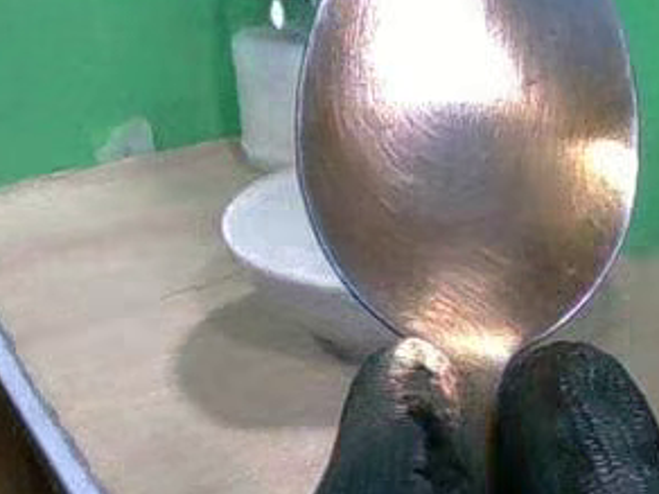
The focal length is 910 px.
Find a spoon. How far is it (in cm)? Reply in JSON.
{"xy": [466, 98], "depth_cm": 11.2}
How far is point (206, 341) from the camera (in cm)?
44.2
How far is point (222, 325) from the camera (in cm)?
45.4
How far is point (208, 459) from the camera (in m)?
0.36
